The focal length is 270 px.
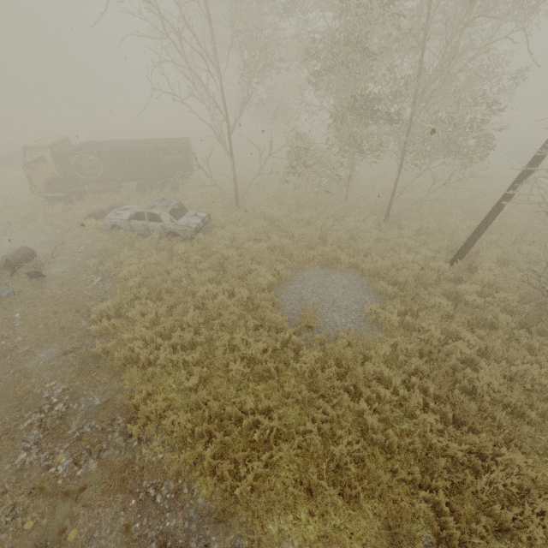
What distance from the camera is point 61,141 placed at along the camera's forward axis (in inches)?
569

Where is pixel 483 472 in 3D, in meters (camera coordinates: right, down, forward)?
(3.59, 3.40, 4.70)

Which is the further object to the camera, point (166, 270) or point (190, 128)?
point (190, 128)

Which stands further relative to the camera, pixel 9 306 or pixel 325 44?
pixel 325 44

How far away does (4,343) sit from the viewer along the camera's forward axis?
7.25m

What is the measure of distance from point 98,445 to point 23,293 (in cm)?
657

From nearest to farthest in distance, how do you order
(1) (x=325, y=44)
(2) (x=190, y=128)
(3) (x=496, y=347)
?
(3) (x=496, y=347) → (1) (x=325, y=44) → (2) (x=190, y=128)

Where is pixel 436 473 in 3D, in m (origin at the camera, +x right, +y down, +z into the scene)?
(2.77, 3.42, 4.68)

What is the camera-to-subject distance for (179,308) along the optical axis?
7629 millimetres

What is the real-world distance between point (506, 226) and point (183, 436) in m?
14.9

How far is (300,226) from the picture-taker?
12.5 m

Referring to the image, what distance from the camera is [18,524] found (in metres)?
4.36

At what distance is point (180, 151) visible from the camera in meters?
14.5

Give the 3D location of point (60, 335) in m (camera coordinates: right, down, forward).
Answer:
(-5.84, 1.67, 7.49)

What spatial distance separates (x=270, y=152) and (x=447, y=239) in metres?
8.02

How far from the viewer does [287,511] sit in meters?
4.50

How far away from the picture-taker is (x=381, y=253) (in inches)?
408

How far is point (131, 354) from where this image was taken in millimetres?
6641

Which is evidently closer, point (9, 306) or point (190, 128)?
point (9, 306)

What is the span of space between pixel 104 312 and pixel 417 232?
1258 cm

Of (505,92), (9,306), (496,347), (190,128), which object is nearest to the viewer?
(496,347)

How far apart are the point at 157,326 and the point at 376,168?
1848 cm
